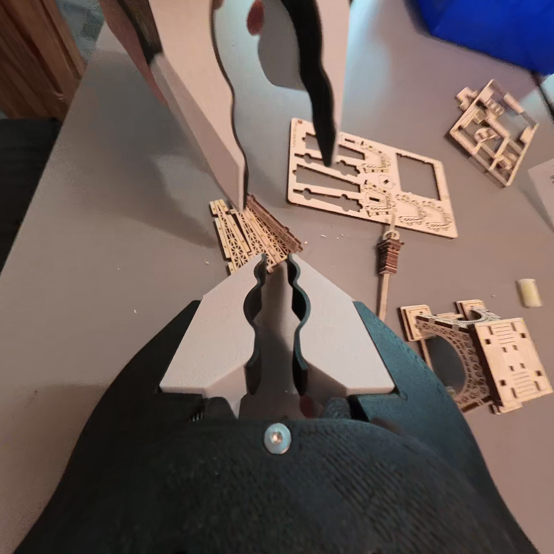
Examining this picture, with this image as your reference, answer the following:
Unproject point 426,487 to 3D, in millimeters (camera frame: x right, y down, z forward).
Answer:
(28, 39, 43)

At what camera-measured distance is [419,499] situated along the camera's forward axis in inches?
1.64

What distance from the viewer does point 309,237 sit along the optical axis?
0.177 meters

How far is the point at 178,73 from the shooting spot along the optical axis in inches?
3.16

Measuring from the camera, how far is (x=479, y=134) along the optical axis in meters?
0.283

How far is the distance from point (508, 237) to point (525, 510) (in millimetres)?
226

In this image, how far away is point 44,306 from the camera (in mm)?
121

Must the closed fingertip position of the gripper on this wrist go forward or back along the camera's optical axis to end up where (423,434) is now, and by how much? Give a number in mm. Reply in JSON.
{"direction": "back", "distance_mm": 99}

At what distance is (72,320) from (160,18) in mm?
135

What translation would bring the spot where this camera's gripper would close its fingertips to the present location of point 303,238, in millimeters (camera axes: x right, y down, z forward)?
(20, -15, 23)

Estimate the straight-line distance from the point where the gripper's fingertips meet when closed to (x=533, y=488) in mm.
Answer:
241

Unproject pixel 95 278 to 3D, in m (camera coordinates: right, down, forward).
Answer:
(-0.102, 0.001, 0.131)

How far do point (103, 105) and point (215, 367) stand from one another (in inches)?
8.16

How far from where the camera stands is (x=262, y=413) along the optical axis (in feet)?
0.434

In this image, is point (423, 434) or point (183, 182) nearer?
point (423, 434)

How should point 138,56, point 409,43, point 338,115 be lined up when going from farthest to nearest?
point 409,43 > point 338,115 > point 138,56

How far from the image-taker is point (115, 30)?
0.098 meters

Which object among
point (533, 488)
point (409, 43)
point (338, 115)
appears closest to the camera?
point (338, 115)

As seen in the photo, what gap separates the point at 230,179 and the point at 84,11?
70.12 inches

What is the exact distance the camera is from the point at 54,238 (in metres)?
0.132

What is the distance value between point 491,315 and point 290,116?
9.15 inches

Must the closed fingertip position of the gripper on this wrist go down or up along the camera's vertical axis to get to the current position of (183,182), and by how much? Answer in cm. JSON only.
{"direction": "up", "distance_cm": 5.2}

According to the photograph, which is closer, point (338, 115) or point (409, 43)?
point (338, 115)

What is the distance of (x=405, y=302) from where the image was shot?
0.596 ft

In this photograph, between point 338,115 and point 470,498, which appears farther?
point 338,115

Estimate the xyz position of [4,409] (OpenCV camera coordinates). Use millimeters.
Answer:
(-123, 60, 105)

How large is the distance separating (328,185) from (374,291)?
0.097 metres
